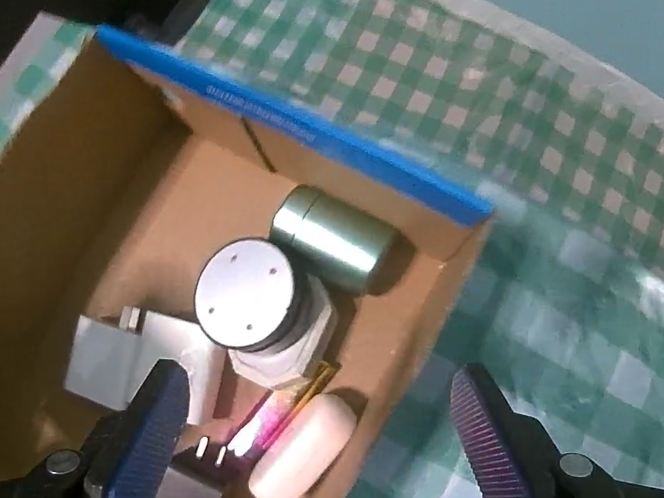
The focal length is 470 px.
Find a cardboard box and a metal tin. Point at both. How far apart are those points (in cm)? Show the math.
Cardboard box: pixel (138, 168), depth ≈ 31.9 cm
Metal tin: pixel (346, 244), depth ≈ 25.1 cm
Offset across the image ≈ 15.6 cm
Depth offset = 31.9 − 25.1 = 6.8 cm
Total distance = √(offset across the image² + depth offset²) = √(15.6² + 6.8²) = 17.0 cm
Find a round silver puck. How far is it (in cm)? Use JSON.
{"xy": [248, 292], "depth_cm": 23.8}
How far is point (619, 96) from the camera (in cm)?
61.5
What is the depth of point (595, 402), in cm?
25.6
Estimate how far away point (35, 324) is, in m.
0.287
